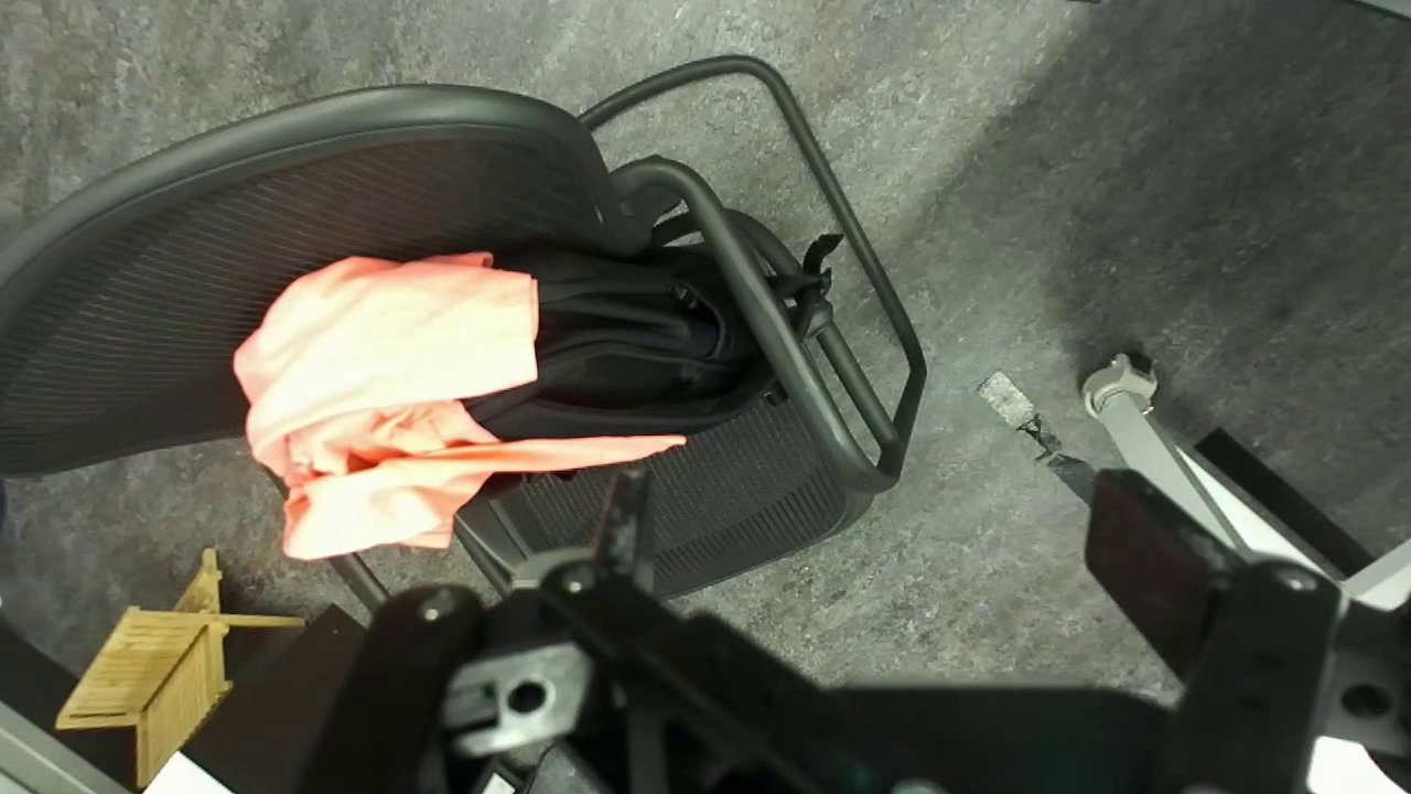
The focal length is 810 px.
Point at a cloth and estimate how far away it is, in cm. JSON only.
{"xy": [389, 338], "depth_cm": 50.1}
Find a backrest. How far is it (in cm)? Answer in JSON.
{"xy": [404, 172], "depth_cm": 45.0}
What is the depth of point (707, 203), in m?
0.654
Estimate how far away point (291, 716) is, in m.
1.639
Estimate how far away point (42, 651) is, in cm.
219.3
